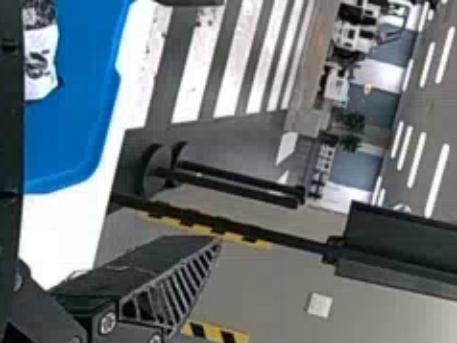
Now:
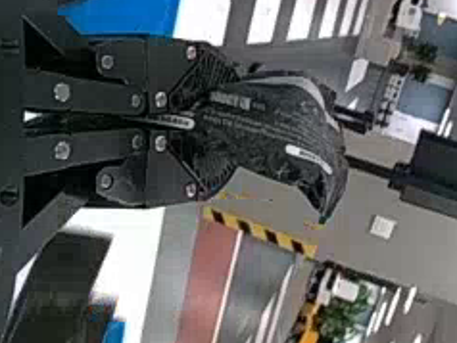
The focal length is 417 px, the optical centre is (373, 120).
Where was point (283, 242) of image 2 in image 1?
[211, 335]
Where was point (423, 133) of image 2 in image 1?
[354, 204]
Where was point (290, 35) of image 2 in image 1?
[217, 112]
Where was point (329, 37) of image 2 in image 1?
[257, 112]
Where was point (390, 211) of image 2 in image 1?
[326, 288]
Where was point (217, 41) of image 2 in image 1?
[139, 122]
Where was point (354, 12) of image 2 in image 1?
[281, 87]
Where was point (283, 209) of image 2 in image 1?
[211, 297]
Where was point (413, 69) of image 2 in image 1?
[343, 139]
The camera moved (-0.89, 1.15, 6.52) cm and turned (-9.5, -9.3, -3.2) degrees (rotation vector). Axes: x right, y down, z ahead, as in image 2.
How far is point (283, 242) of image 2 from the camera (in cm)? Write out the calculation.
In image 1: (211, 335)
Lens distortion: small
Without the rotation = (211, 335) rotated by (9.5, 9.3, 3.2) degrees = (284, 240)
Shift in y = 240 − 242 = -2 px, too small to triangulate
Depth by eye ≈ 262.6 cm
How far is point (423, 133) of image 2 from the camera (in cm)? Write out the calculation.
In image 1: (354, 204)
Lens distortion: small
Without the rotation = (354, 204) rotated by (9.5, 9.3, 3.2) degrees = (419, 135)
Shift in x = 419 − 423 = -4 px, too small to triangulate
Depth by eye ≈ 177.4 cm
